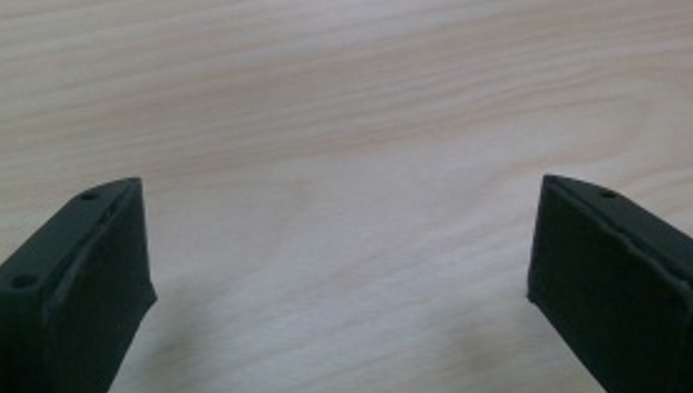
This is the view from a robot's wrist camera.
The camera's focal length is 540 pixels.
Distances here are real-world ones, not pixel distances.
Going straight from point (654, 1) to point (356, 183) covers 11 cm.
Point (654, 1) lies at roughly 17 cm from the camera.
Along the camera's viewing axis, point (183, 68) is 15 cm out.
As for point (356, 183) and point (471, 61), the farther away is point (471, 61).
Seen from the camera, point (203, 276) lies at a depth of 12 cm.
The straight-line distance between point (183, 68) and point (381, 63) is 6 cm.
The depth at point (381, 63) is 15 cm.
